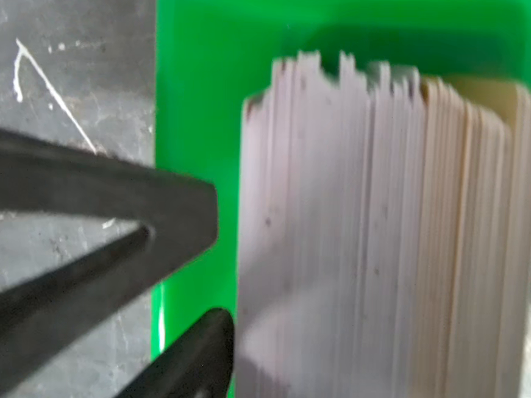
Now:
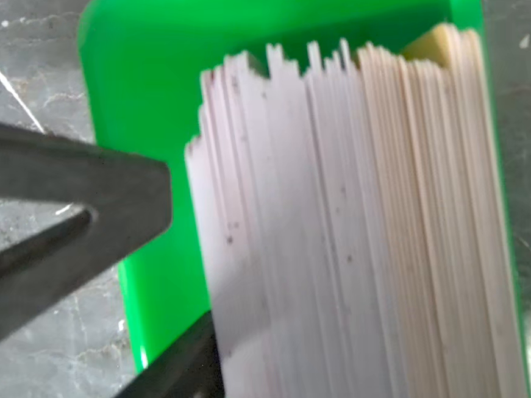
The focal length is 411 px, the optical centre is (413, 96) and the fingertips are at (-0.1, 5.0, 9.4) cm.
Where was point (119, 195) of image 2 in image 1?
[173, 214]
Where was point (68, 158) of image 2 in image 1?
[131, 180]
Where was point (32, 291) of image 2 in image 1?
[98, 300]
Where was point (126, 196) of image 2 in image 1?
[179, 214]
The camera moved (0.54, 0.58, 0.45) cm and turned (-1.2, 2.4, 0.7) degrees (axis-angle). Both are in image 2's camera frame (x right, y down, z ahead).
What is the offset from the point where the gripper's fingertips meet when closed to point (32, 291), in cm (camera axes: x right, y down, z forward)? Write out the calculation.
Same point in image 1: (98, 300)
Lens distortion: small
Corrected for the turn = (98, 300) rotated by (1.2, -2.4, -0.7) degrees = (76, 300)
Parallax in x = 76 − 32 = 44 px
Pixels from centre = 76 − 413 = -337 px
Depth = (focal length × move right − pixels from centre × move ahead) / parallax = (411 × 0.54 − (-337) × 0.45) / 44 = (221.94 − (-151.65)) / 44 = 373.59 / 44 = 8.5 cm
Right of the camera ≈ -7.9 cm
Down from the camera ≈ 3.8 cm
Offset = (right, down, depth) − fingertips = (-7.9, 3.8, 8.5) − (-0.1, 5.0, 9.4) = (-7.8, -1.2, -0.9) cm
Would closing now pinch that exact spot? no
